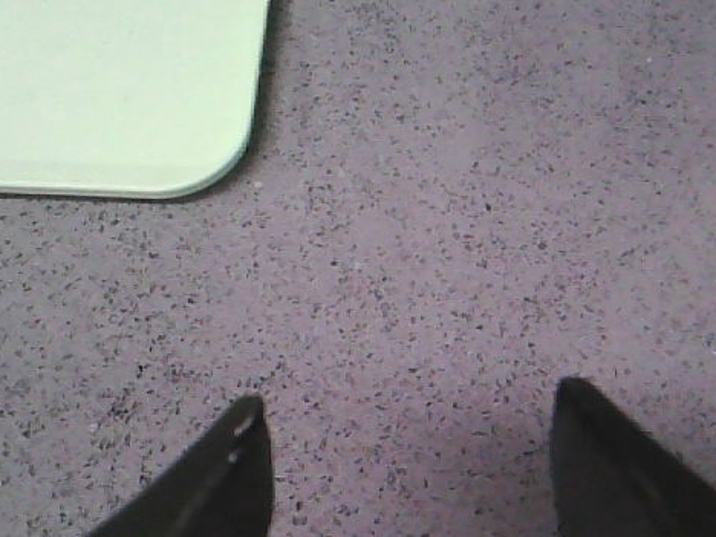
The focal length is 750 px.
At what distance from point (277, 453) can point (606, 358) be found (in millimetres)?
120

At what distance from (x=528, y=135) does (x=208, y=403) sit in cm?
16.5

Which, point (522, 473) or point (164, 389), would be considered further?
point (164, 389)

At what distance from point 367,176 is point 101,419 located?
0.132m

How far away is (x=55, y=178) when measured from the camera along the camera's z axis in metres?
0.304

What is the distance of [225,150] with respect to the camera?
29.9cm

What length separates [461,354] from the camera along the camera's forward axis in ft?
0.882

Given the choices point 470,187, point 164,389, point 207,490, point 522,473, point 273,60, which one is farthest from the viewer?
point 273,60

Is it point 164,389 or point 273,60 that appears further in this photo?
point 273,60

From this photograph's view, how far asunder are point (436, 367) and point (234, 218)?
0.100 metres

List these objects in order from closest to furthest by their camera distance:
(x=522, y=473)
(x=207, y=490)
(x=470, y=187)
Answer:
1. (x=207, y=490)
2. (x=522, y=473)
3. (x=470, y=187)

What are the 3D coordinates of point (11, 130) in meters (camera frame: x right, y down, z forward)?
(-0.142, -0.057, 0.321)

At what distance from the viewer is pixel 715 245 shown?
0.922ft

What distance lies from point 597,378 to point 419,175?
10.6 centimetres

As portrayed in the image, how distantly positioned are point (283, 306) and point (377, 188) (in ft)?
0.201

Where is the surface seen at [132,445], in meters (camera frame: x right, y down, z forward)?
(-0.075, 0.059, 0.263)

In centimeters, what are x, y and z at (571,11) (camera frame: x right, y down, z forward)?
(9.8, -11.9, 33.7)

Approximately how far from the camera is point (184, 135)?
12.42 inches

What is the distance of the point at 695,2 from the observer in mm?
335

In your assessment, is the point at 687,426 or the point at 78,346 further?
the point at 78,346

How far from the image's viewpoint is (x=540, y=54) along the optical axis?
327 mm

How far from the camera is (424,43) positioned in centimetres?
33.3

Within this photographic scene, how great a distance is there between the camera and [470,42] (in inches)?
13.07
